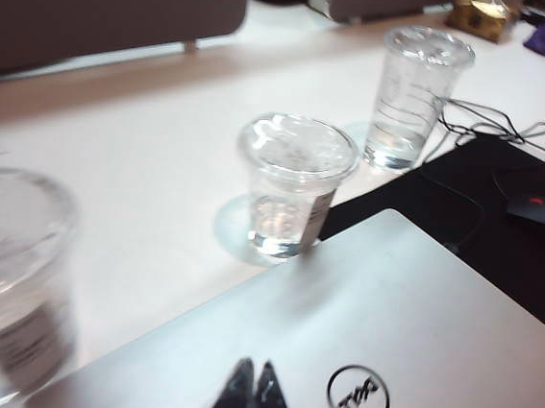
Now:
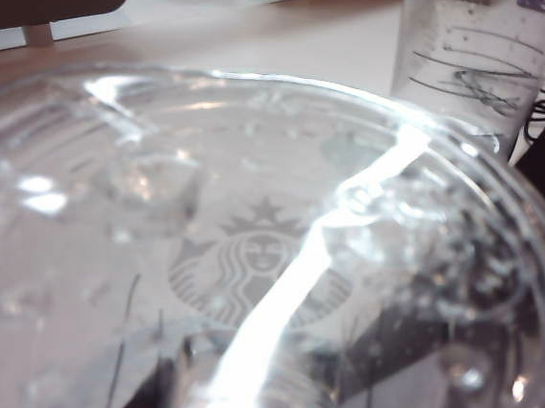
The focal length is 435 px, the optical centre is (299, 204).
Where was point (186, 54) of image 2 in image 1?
[272, 68]
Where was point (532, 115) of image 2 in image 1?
[468, 132]
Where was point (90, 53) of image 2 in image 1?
[218, 62]
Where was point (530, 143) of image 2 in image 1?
[455, 147]
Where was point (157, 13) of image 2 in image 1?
[254, 33]
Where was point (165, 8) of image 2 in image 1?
[260, 28]
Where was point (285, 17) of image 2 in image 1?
[338, 43]
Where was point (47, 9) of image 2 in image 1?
[198, 34]
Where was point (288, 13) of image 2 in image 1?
[341, 40]
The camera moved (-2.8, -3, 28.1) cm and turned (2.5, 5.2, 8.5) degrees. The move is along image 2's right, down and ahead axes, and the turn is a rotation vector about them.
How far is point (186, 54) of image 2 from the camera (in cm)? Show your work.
Match in image 1: (272, 68)
Lens distortion: small
Without the rotation = (272, 68) rotated by (-2.5, -5.2, -8.5) degrees = (214, 95)
Parallax in y = 95 - 54 = 41 px
Pixels from centre = 95 - 204 = -109 px
Depth = (focal length * move down - pixels from centre * move ahead) / parallax = (435 * (-3) - (-109) * 28.1) / 41 = (-1305 - (-3062.9)) / 41 = 1757.9 / 41 = 42.9 cm
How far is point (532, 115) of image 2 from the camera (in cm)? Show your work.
Match in image 1: (468, 132)
Lens distortion: small
Without the rotation = (468, 132) rotated by (-2.5, -5.2, -8.5) degrees = (413, 133)
Parallax in x = 413 - 532 = -119 px
Pixels from centre = 413 - 299 = 114 px
Depth = (focal length * move right - pixels from centre * move ahead) / parallax = (435 * (-2.8) - 114 * 28.1) / (-119) = (-1218 - 3203.4) / (-119) = -4421.4 / (-119) = 37.2 cm
